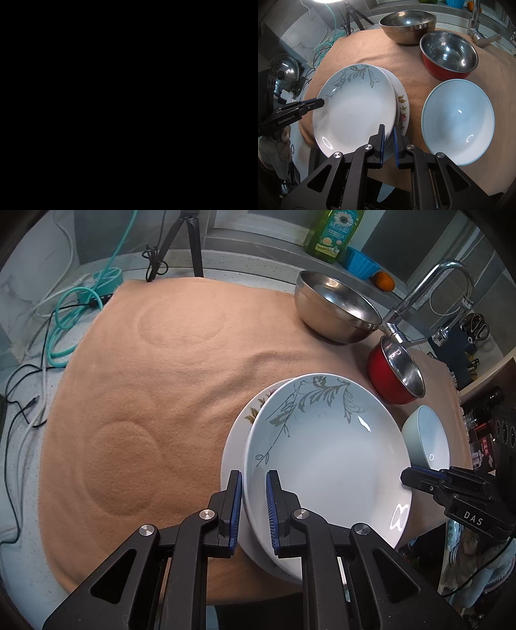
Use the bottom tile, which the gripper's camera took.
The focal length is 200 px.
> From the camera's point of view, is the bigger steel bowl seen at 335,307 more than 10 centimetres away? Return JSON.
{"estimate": true}
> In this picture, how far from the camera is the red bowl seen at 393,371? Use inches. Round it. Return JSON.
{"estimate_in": 8}
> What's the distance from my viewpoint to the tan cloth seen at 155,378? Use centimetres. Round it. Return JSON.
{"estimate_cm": 18}
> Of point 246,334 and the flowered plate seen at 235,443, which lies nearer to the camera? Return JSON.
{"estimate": "flowered plate seen at 235,443"}
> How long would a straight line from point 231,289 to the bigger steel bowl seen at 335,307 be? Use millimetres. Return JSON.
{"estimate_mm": 174}
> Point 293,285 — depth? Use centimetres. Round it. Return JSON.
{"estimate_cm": 39}
